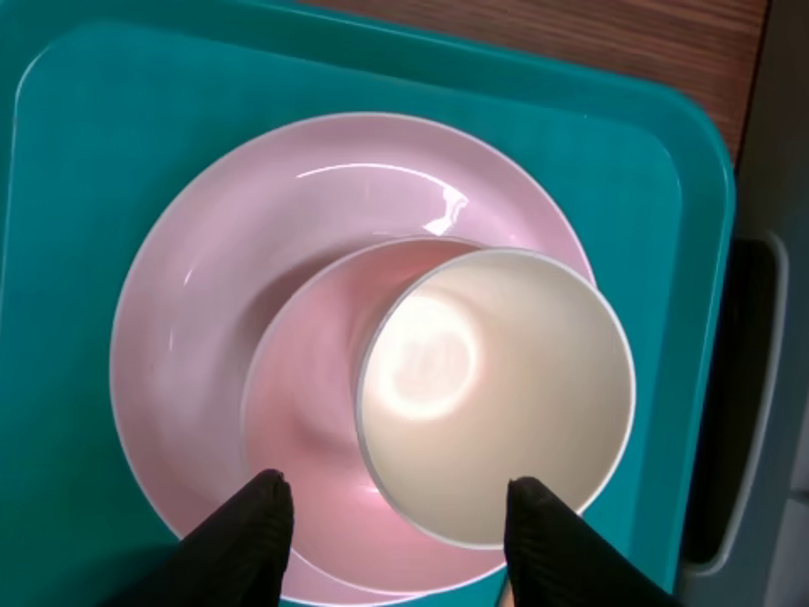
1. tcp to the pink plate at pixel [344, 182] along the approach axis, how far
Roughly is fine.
about 0.14 meters
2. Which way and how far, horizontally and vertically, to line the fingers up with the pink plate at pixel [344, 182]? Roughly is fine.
0.02 meters left / 0.02 meters up
